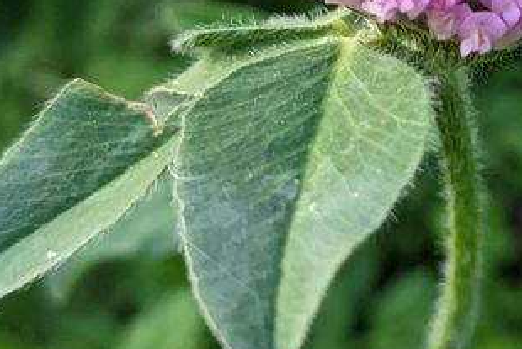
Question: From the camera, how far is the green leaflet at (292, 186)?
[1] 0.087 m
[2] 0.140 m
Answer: 2

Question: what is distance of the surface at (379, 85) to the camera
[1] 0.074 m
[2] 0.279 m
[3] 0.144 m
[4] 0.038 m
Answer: 3

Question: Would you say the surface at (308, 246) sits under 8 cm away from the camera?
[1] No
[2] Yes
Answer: 1

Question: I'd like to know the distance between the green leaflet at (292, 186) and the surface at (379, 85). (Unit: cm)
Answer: 0.9 cm

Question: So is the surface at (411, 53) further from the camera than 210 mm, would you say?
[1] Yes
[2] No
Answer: 2

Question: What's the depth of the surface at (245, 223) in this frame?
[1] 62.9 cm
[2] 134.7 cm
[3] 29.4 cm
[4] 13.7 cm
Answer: 4

